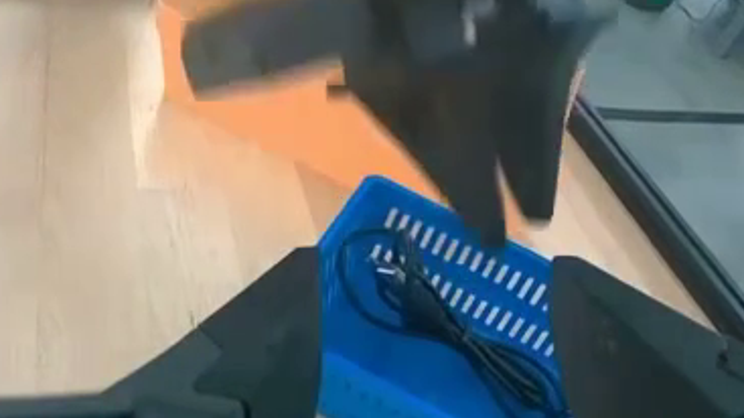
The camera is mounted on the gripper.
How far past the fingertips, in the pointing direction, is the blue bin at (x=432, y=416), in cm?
10.8
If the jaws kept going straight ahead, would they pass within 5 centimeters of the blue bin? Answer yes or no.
no
